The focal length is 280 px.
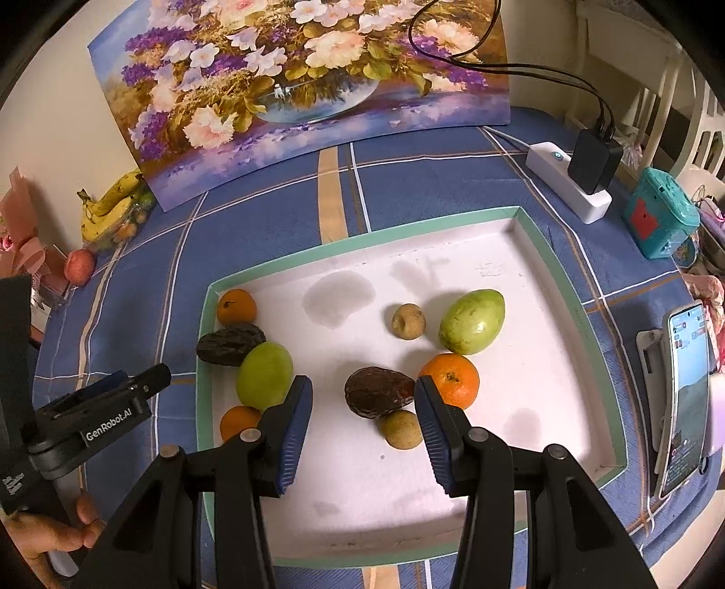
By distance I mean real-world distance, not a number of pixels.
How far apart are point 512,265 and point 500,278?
1.9 centimetres

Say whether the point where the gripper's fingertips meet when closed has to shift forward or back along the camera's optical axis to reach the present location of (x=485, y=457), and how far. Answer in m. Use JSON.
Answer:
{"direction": "back", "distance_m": 0.067}

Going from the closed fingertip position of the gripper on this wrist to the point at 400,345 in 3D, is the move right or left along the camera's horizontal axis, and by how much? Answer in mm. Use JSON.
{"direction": "right", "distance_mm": 28}

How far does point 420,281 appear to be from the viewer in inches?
8.63

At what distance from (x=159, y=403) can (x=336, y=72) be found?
0.434 meters

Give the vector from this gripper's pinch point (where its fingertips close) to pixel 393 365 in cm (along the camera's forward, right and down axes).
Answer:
(6.4, 2.2, 0.2)

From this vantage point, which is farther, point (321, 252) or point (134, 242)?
point (134, 242)

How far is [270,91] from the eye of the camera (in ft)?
0.870

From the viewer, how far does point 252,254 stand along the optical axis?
0.871ft

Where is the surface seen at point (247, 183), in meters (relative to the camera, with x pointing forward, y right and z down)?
(0.340, -0.160, -0.181)

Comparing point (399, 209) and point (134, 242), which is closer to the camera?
point (399, 209)

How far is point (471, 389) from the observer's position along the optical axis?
149 mm

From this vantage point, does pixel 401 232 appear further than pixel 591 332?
Yes

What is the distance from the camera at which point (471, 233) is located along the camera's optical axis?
0.224m

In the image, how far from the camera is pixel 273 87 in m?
0.261

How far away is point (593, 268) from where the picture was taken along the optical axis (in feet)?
0.618

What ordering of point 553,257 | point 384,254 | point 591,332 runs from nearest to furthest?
point 591,332
point 553,257
point 384,254

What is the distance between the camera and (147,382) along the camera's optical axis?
147 millimetres

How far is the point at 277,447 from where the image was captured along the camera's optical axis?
7.2 cm

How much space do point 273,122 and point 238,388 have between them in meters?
0.337

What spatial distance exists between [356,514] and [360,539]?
0.068 feet

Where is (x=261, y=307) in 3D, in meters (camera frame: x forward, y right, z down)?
(0.236, -0.089, -0.003)

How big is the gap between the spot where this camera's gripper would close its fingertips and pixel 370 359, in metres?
0.069

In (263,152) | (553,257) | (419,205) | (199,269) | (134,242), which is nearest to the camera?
(553,257)

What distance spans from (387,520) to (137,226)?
0.564m

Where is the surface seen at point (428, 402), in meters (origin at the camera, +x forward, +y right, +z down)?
(0.095, 0.025, 0.033)

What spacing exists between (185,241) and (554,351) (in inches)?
16.57
